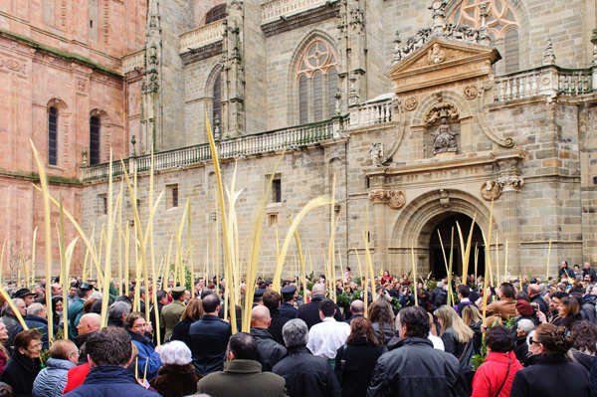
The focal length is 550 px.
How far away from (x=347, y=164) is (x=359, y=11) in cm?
656

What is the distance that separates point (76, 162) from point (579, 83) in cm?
2451

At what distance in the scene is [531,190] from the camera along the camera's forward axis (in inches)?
583

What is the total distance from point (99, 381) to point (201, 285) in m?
8.54

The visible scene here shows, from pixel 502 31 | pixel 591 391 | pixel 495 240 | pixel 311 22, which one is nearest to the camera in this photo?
pixel 591 391

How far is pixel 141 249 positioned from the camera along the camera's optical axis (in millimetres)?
5359

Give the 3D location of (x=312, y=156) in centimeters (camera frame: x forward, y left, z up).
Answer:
(2023, -53, 153)

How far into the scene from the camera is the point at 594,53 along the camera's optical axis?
15.0 metres

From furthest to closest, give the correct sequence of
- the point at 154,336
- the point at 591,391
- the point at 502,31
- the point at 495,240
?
the point at 502,31 > the point at 495,240 > the point at 154,336 > the point at 591,391

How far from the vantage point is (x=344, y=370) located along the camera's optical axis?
16.3 ft

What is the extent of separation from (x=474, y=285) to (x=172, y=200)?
51.1 ft

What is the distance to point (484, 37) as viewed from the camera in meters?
15.7

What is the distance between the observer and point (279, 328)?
6.35 metres

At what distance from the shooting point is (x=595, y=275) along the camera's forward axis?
13.3 m

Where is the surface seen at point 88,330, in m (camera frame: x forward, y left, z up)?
(5.19, 1.98, -1.24)

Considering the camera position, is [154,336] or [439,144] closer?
[154,336]

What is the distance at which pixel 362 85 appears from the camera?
21203 millimetres

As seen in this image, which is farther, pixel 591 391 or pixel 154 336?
pixel 154 336

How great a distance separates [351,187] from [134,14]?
2174 cm

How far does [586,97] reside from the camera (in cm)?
1468

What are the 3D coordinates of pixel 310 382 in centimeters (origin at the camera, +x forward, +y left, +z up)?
(427, -10, -142)

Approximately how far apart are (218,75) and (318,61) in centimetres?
633

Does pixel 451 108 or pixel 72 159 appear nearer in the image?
pixel 451 108
